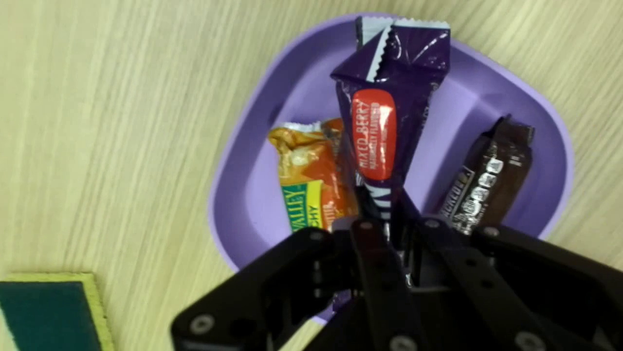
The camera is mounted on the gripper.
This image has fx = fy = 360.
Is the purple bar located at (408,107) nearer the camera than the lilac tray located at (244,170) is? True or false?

True

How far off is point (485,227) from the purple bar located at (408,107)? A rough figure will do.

Straight-line distance, the purple bar located at (408,107) to point (485,227): 5 centimeters.

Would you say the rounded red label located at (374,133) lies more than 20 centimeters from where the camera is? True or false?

False

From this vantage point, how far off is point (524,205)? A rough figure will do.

The camera is separated from point (524,205) by 21 centimeters.

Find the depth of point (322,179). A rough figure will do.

Point (322,179) appears at a camera distance of 20 centimeters.

